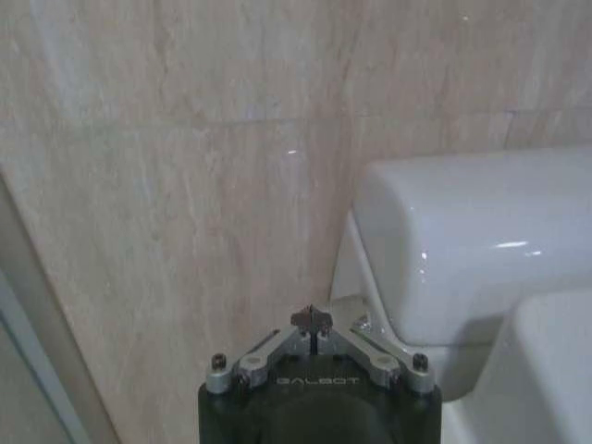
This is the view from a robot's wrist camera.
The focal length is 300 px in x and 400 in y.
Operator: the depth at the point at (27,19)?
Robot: 10.5 inches
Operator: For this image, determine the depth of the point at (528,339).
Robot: 5.7 inches
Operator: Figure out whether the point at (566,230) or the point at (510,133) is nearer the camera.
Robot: the point at (566,230)
